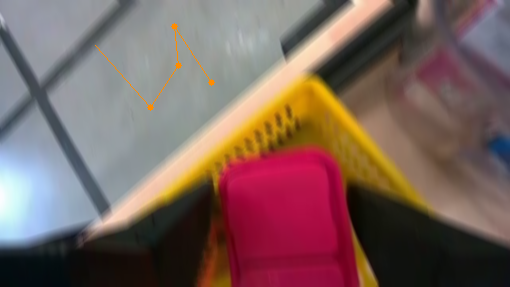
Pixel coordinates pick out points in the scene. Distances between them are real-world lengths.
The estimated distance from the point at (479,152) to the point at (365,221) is 7 cm.
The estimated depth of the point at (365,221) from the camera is 9 cm.
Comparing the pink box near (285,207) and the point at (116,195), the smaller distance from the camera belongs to the pink box near (285,207).
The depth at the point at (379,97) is 17 cm.
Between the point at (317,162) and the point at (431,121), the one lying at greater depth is the point at (431,121).
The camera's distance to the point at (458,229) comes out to 7 cm.
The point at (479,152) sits 11 cm from the camera.
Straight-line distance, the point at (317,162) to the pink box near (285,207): 2 cm.
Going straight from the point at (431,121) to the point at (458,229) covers 8 cm.
